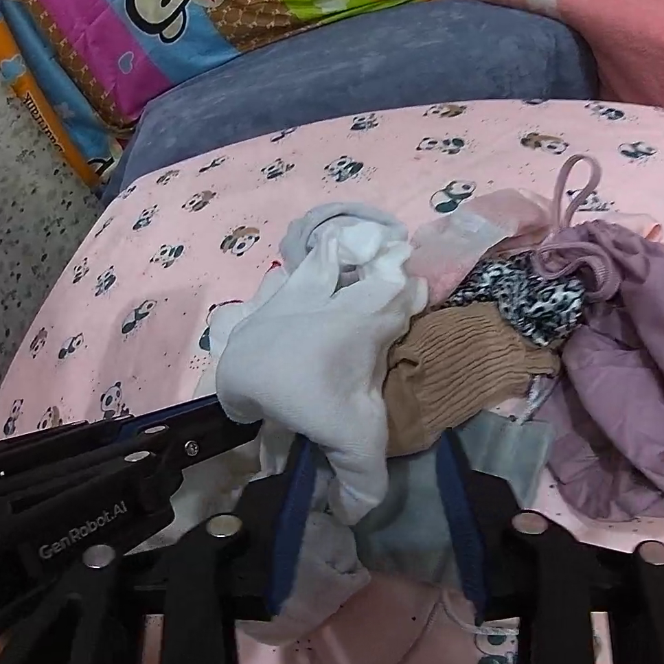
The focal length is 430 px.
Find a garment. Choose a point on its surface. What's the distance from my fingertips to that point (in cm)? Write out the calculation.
Where the fingertips would meet: at (380, 461), depth ≈ 12.9 cm
Garment: at (461, 360), depth ≈ 15.6 cm
Ahead = object depth − fingertip depth = 15.6 − 12.9 = 2.7 cm
Right of the fingertips ≈ 3.0 cm
Down from the fingertips ≈ -3.0 cm
Distance = √(ahead² + right² + down²) = √(2.7² + 3.0² + (-3.0)²) = 5.0 cm
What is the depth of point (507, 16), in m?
0.498
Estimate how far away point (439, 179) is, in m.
0.261
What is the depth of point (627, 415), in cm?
11.8
